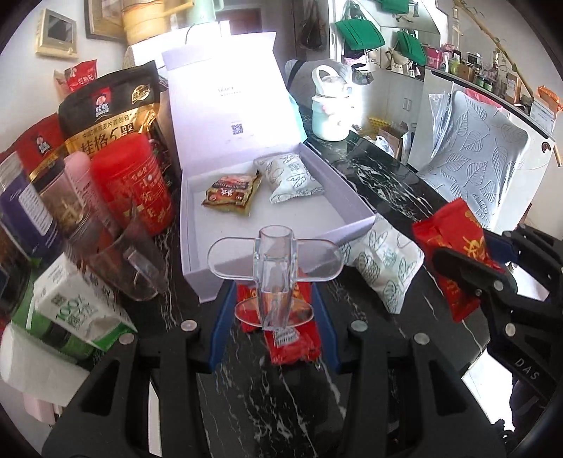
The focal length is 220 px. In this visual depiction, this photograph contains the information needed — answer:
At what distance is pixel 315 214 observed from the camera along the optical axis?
31.7cm

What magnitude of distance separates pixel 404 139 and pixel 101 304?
7.235ft

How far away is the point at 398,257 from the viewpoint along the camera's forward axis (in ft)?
0.689

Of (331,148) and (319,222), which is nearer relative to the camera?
(319,222)

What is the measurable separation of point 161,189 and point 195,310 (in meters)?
0.186

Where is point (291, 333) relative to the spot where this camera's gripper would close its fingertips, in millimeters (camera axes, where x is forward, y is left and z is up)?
(46, -15, -60)

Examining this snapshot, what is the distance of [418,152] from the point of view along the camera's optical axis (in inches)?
59.85

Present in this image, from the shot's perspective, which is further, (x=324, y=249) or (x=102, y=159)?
(x=102, y=159)

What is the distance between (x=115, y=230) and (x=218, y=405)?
0.858 feet

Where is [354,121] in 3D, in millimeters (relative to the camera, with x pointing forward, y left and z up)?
(2087, -893, 1168)

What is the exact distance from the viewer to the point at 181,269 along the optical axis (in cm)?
26.8

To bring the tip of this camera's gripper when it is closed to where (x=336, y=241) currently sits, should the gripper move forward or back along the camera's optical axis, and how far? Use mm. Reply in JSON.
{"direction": "forward", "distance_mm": 102}

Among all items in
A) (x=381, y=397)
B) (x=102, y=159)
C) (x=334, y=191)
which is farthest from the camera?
(x=334, y=191)

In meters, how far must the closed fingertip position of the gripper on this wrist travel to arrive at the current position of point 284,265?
0.025

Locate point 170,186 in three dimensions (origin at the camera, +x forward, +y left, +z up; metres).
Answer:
(0.394, 0.209, 0.080)

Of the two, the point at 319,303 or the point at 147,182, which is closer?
the point at 319,303

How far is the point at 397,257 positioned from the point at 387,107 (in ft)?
8.302

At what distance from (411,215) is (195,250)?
341mm

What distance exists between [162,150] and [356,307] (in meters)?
0.397

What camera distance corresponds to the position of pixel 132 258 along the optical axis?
17.1cm

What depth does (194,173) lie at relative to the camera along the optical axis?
1.154ft

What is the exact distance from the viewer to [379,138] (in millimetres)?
1835

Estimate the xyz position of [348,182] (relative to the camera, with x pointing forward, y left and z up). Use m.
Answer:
(0.378, -0.137, 0.081)

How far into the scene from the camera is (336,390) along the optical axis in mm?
156

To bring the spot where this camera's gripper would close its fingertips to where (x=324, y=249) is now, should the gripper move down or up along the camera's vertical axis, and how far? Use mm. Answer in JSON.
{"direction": "up", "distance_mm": 21}

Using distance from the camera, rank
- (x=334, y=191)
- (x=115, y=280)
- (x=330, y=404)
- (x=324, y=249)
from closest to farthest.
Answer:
1. (x=324, y=249)
2. (x=330, y=404)
3. (x=115, y=280)
4. (x=334, y=191)

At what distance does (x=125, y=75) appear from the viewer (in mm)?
231
